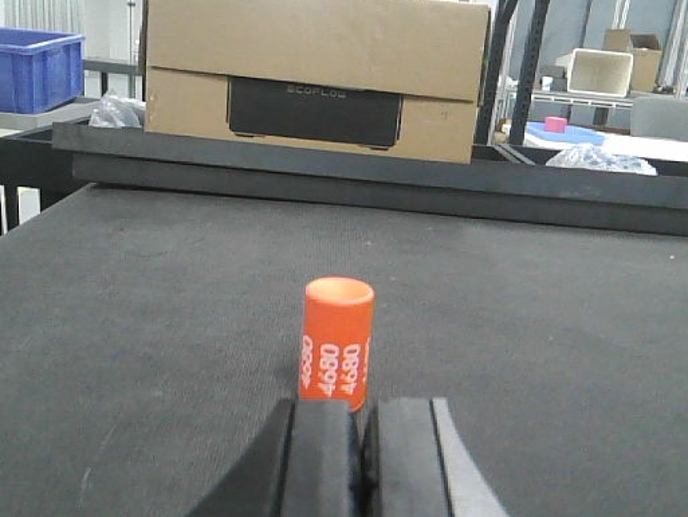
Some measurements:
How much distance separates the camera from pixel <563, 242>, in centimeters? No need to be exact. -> 86 centimeters, roughly.
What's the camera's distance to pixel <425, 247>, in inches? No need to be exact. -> Maybe 31 inches.
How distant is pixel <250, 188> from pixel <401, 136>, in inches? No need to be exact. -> Around 9 inches, point to point.
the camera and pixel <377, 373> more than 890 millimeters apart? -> no
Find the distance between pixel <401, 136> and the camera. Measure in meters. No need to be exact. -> 0.91 meters, roughly.
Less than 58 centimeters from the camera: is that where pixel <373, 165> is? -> no
